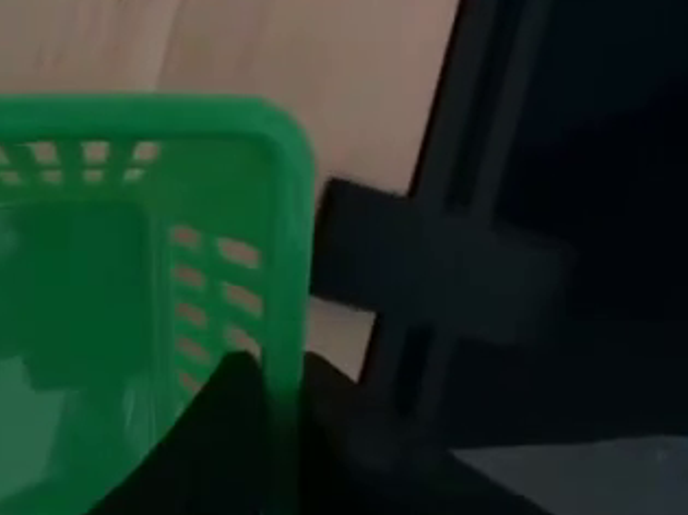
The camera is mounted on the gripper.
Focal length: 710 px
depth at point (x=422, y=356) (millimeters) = 172
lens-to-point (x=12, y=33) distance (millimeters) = 127
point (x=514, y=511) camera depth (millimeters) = 64
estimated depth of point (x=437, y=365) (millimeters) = 175
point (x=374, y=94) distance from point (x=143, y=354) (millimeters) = 77
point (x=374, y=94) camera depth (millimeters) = 158
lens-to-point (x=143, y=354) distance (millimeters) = 155
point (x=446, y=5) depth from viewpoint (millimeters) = 162
